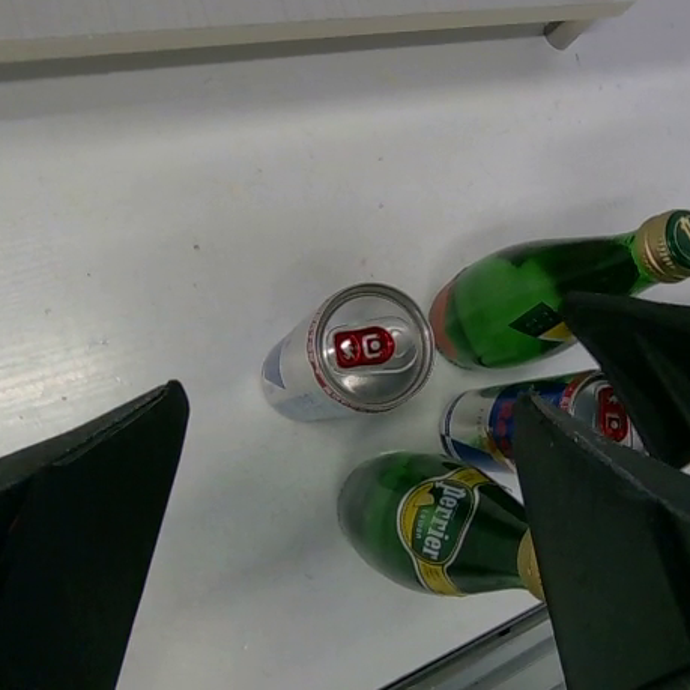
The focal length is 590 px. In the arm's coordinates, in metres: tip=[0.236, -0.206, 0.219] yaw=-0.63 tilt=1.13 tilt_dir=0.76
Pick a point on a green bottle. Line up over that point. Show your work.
Green bottle: at (424, 517)
Spot straight below the gripper: (236, 436)
Offset right in the image: about 0.066 m
Offset up in the image: about -0.037 m
Image right, in the arm's axes = (cos(yaw), sin(yaw)) = (cos(-0.63), sin(-0.63)) = (0.808, -0.589)
Image up, in the arm's axes = (-sin(yaw), cos(yaw)) = (0.589, 0.808)
Move = offset right * image right + offset up * image up = 0.066 * (0.808, -0.589) + (-0.037) * (0.589, 0.808) = (0.032, -0.069) m
Target = tip + move = (0.236, -0.206) + (0.032, -0.069) = (0.268, -0.275) m
Length of the move = sqrt(0.032^2 + (-0.069)^2) = 0.076 m
Lined up before moving (within 0.02 m)? 0.076 >= 0.02, so no
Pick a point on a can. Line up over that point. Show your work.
Can: at (358, 355)
Spot straight below the gripper: (236, 436)
Offset right in the image: about 0.028 m
Offset up in the image: about 0.026 m
Image right, in the arm's axes = (cos(yaw), sin(yaw)) = (cos(-0.63), sin(-0.63)) = (0.808, -0.589)
Image up, in the arm's axes = (-sin(yaw), cos(yaw)) = (0.589, 0.808)
Move = offset right * image right + offset up * image up = 0.028 * (0.808, -0.589) + 0.026 * (0.589, 0.808) = (0.038, 0.005) m
Target = tip + move = (0.236, -0.206) + (0.038, 0.005) = (0.274, -0.201) m
Length of the move = sqrt(0.038^2 + 0.005^2) = 0.038 m
Lined up before moving (within 0.02 m)? 0.038 >= 0.02, so no
